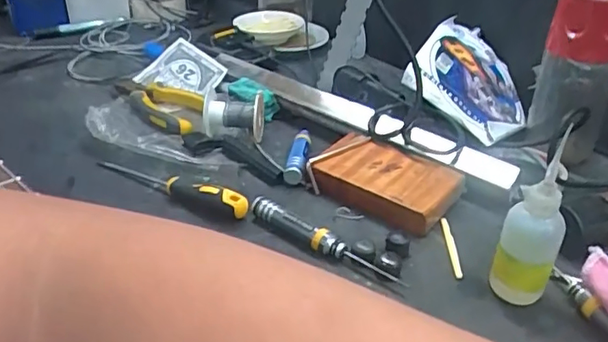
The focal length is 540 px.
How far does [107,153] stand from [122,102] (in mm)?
102

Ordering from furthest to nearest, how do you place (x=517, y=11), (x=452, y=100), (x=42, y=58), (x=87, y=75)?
(x=42, y=58) > (x=87, y=75) > (x=517, y=11) > (x=452, y=100)

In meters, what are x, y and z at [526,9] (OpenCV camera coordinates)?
(0.250, -0.182, 0.607)

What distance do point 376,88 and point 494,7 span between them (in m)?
0.167

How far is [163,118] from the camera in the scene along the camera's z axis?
58.2 cm

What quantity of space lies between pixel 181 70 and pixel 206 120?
12.7 centimetres

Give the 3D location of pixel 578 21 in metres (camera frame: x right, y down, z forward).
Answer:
(0.242, -0.132, 0.476)

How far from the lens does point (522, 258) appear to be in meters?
0.368

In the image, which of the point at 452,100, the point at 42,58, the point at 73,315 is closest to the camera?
the point at 73,315

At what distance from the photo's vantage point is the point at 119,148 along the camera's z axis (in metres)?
0.535

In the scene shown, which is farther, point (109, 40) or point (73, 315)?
point (109, 40)

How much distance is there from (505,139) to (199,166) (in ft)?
0.999

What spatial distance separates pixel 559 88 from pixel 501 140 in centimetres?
7.4

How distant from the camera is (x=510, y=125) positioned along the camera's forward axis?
0.556 meters

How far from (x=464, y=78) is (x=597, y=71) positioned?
12.0 centimetres

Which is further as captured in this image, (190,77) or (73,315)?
(190,77)

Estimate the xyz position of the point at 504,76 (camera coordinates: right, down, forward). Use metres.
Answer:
(0.223, -0.106, 0.603)

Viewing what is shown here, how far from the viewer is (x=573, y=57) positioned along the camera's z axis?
0.502 meters

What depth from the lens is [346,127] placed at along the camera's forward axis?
55.2 cm

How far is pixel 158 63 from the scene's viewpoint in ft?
2.271

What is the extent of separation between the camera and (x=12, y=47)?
76.7 cm

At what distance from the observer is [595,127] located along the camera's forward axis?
0.536m

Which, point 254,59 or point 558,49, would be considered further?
point 254,59
